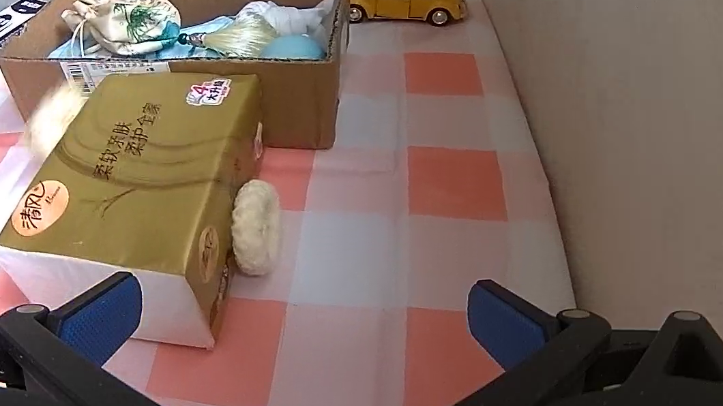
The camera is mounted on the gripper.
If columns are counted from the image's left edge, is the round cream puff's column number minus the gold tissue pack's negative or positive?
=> Positive.
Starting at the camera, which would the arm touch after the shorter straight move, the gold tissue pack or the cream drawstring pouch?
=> The gold tissue pack.
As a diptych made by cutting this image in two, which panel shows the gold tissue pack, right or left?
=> Left.
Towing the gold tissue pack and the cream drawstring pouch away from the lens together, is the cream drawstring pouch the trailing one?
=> No.
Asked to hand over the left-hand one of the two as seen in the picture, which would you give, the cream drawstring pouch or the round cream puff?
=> The cream drawstring pouch.
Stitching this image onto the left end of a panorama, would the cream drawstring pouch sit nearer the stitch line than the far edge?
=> No.
